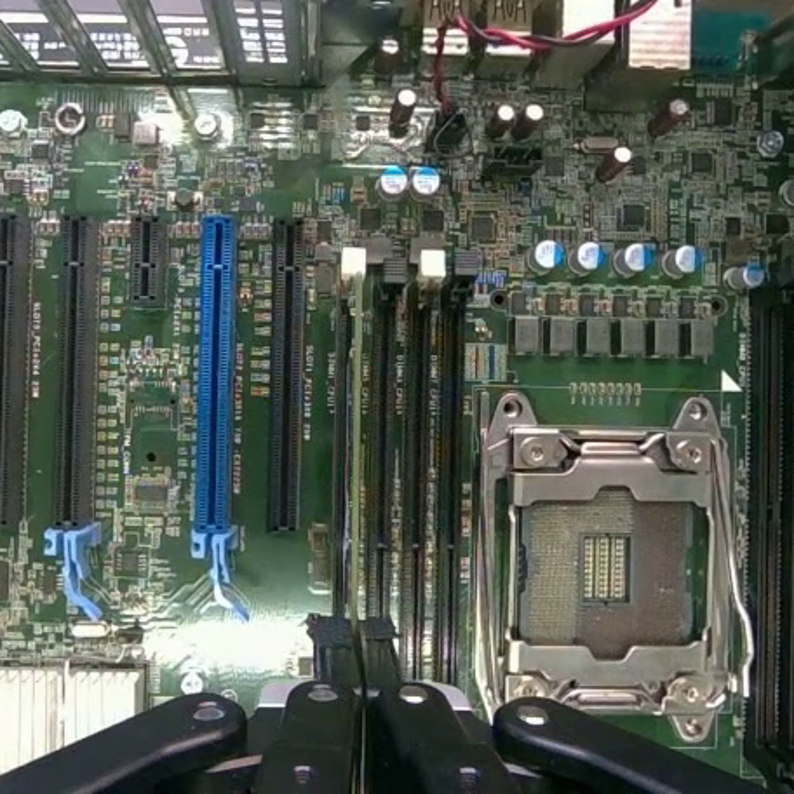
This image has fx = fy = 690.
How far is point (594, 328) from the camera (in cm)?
20.1
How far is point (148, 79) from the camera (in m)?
0.203
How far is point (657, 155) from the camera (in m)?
0.207
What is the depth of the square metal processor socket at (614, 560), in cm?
20.1
